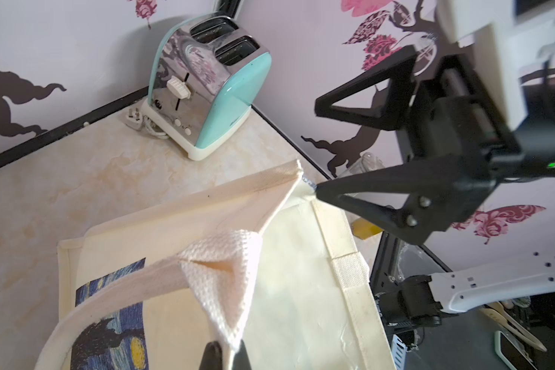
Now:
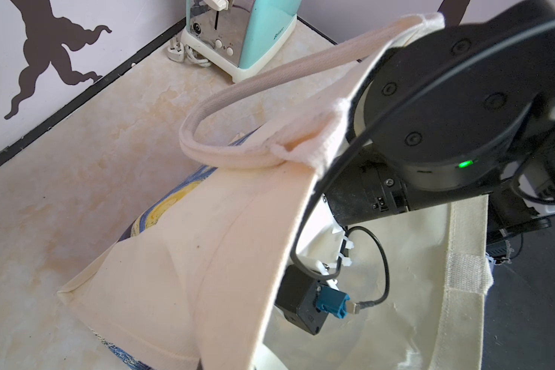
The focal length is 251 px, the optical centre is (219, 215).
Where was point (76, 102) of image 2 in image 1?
[9, 154]
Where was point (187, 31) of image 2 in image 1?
[147, 103]
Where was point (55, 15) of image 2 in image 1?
[0, 69]
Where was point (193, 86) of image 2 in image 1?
[148, 155]
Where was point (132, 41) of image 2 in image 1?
[88, 102]
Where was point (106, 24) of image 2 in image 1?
[60, 83]
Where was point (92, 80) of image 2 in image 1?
[35, 133]
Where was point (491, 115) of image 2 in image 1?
moved
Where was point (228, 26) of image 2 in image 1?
[189, 111]
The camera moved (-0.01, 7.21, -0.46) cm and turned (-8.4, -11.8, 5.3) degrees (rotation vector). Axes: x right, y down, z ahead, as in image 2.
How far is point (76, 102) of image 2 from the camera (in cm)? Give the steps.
In image 1: (9, 154)
Lens distortion: small, but non-square pixels can throw off triangulation
Depth: about 50.8 cm
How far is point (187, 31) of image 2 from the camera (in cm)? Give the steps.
In image 1: (147, 103)
Lens distortion: small, but non-square pixels can throw off triangulation
Depth: about 53.5 cm
